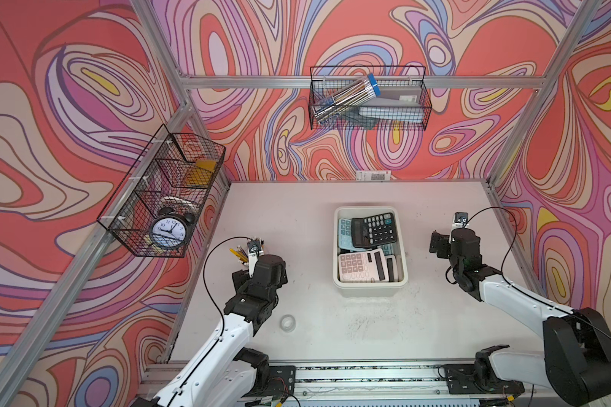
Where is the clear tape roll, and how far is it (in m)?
(287, 322), 0.849 m
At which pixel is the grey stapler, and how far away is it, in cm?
(399, 109), 89.8 cm
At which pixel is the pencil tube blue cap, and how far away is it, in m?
(366, 88), 0.791 m
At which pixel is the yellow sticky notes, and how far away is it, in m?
(200, 174), 0.799 m
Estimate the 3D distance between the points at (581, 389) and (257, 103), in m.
1.086
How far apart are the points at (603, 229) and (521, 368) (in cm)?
44.5
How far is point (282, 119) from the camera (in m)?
1.043
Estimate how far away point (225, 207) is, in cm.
115.6
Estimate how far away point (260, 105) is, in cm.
99.5
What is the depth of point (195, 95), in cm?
95.3
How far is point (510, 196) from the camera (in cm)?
113.8
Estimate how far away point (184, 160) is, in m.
0.902
